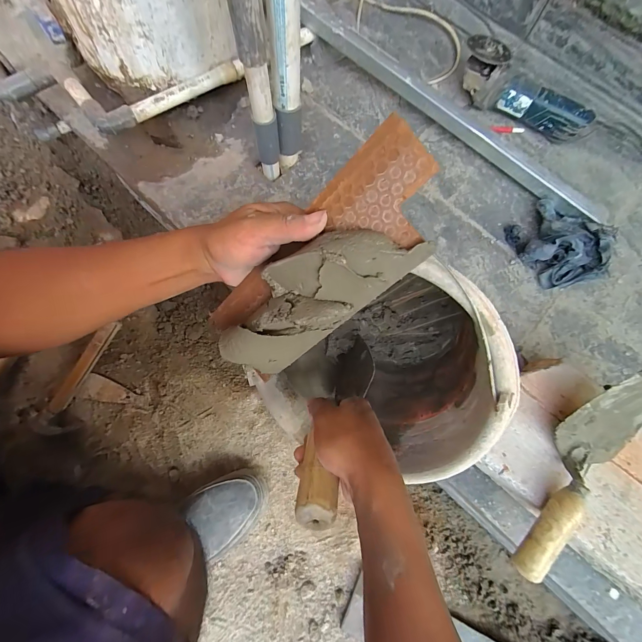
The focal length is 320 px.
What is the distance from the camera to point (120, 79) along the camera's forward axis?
61.4cm

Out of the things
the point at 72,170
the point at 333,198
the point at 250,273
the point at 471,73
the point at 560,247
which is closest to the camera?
the point at 333,198

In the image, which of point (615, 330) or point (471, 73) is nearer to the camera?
point (615, 330)

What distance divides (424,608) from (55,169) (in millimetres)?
975

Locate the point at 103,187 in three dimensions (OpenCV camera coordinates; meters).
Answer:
(-0.504, -0.309, 0.736)

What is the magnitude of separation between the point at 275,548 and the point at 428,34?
3.708 feet

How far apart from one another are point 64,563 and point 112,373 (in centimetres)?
52.0

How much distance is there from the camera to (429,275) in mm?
256

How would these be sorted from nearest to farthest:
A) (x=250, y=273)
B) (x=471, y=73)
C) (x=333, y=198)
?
(x=333, y=198)
(x=250, y=273)
(x=471, y=73)

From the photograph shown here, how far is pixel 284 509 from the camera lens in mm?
548

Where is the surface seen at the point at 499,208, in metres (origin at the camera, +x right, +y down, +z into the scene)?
(0.357, -0.226, 0.636)

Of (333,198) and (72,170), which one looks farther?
(72,170)

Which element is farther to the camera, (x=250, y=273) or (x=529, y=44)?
(x=529, y=44)

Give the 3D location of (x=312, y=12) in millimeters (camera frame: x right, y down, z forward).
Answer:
(-16, -611, 628)

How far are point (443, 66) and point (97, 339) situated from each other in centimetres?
93.4

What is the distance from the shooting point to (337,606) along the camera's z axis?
0.515 meters

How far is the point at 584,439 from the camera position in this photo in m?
0.419

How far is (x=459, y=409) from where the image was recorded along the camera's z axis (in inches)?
14.46

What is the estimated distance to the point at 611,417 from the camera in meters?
0.411

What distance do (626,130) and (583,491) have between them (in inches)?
30.80

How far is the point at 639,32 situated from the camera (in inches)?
25.36

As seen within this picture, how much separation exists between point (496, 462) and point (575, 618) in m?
0.396

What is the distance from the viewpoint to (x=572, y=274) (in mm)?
563
